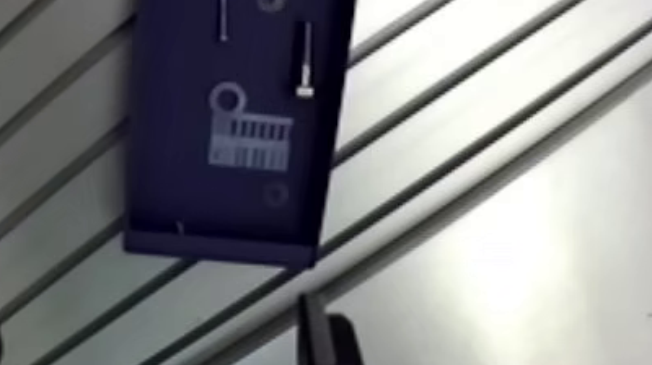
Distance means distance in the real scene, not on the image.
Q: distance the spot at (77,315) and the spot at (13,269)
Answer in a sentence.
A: The distance separating the spot at (77,315) and the spot at (13,269) is roughly 5.8 cm.
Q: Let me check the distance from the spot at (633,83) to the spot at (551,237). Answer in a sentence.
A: The distance separating the spot at (633,83) and the spot at (551,237) is roughly 13.2 cm.
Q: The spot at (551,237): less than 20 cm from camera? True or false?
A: False.
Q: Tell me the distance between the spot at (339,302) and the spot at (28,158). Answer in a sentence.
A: The distance of the spot at (339,302) from the spot at (28,158) is about 23.7 cm.
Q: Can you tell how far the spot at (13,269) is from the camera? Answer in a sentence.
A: Judging by eye, the spot at (13,269) is 40.7 cm from the camera.
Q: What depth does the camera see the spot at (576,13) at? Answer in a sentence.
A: Relative to the camera, the spot at (576,13) sits at a depth of 40.7 cm.
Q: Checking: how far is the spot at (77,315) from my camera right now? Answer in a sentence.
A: Seen from the camera, the spot at (77,315) lies at a depth of 42.5 cm.
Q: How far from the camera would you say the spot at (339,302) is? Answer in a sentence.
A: Seen from the camera, the spot at (339,302) lies at a depth of 43.4 cm.
